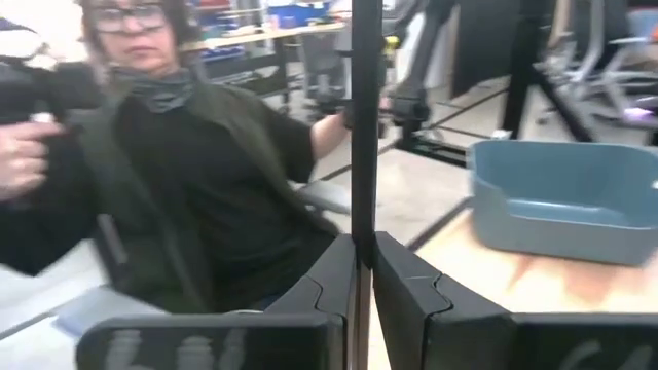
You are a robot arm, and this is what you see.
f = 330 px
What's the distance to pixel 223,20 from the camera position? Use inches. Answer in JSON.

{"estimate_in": 122.5}

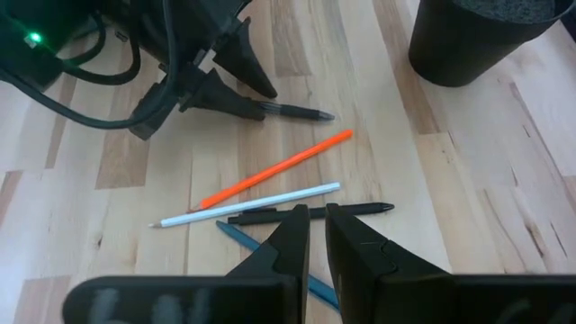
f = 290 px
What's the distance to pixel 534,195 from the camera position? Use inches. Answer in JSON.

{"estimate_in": 10.6}

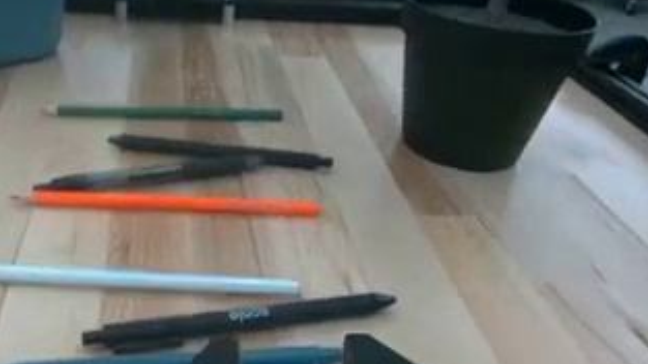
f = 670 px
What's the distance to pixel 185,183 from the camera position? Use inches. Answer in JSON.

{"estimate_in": 15.9}

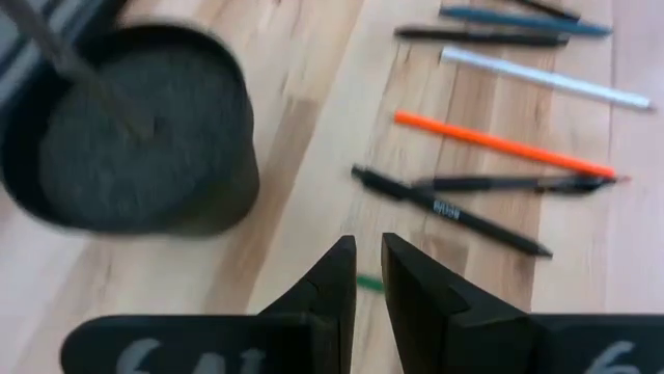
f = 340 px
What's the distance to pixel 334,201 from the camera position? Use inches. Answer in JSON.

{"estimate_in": 9.8}

